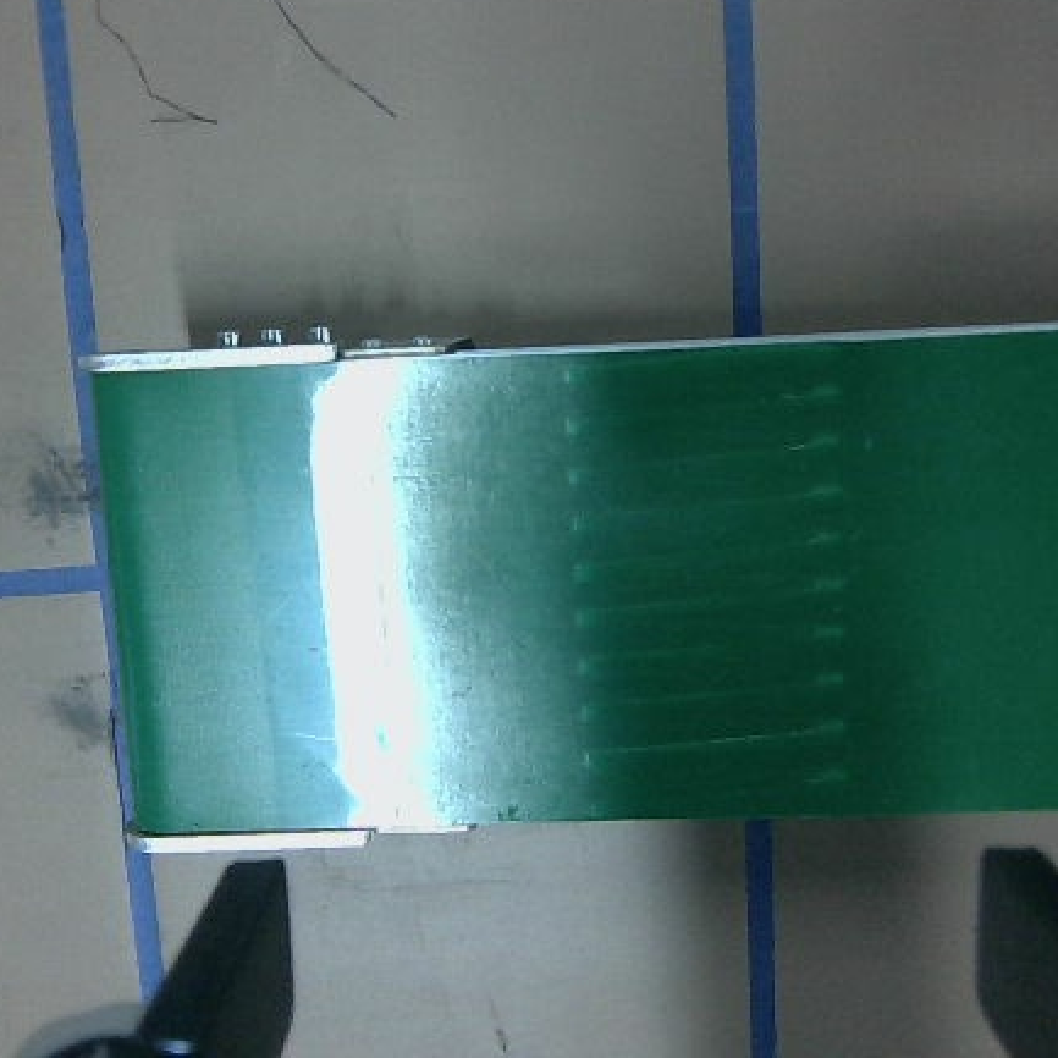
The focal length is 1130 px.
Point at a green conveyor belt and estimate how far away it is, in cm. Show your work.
Pixel: (929, 570)
Edges: (703, 345), (723, 814)
Size in the image = √((723 - 703)² + (814 - 345)²) = 469 px
True size ≈ 14.7 cm
Depth = focal length · true size / size in the image = 1130 · 14.7 / 469 = 35.4 cm
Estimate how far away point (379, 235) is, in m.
0.409
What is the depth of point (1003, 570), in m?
0.347
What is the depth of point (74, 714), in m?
0.439
